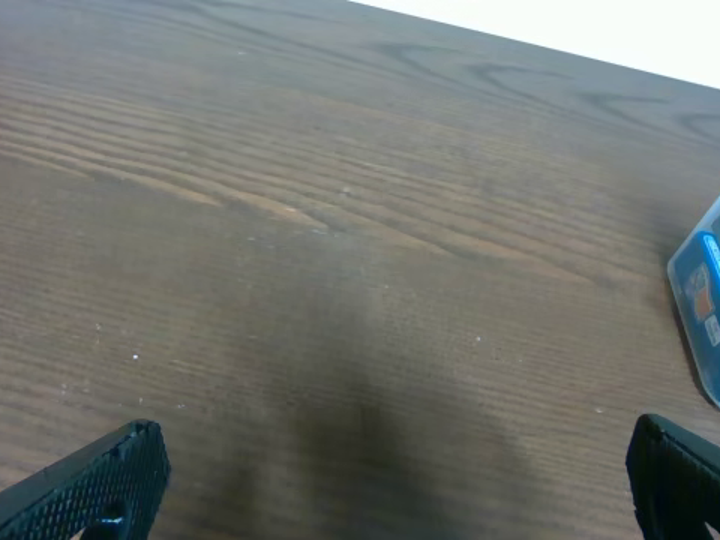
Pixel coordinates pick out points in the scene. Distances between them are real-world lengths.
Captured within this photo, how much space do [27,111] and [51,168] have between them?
0.204 ft

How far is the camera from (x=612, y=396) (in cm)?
23.0

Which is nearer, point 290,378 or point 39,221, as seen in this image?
point 290,378

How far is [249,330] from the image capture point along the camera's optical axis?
22.9cm

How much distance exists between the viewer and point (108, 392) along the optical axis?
201mm

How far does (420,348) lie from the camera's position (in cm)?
23.4

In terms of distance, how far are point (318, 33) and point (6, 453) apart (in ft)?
1.303

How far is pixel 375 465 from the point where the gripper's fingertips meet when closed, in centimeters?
10.9

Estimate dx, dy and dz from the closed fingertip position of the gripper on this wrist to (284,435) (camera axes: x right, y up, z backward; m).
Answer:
(-0.035, -0.033, -0.104)

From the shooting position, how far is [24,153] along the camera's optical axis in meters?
0.289

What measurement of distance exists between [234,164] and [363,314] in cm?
13.4

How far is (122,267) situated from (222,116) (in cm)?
14.4

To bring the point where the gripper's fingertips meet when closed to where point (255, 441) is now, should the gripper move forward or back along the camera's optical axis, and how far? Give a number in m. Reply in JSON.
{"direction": "forward", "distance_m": 0.100}

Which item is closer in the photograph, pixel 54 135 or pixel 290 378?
pixel 290 378

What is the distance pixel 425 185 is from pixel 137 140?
183 millimetres

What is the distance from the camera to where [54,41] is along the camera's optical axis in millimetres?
374

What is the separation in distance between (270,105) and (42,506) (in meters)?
0.325

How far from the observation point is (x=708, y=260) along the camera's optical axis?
0.253 meters

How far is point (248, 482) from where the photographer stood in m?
0.185

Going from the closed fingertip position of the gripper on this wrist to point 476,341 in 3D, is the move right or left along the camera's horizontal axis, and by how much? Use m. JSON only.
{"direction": "right", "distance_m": 0.054}

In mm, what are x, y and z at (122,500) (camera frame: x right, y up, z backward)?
(-43, -41, -89)

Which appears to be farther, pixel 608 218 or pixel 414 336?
pixel 608 218

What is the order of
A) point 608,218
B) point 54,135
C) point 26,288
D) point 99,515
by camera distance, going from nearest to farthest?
1. point 99,515
2. point 26,288
3. point 54,135
4. point 608,218

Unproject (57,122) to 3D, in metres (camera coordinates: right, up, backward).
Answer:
(-0.188, 0.092, -0.312)

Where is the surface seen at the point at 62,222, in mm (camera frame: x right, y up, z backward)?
(-153, 24, -258)

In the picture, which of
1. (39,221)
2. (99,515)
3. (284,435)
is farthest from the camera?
(39,221)

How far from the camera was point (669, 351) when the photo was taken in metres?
0.253
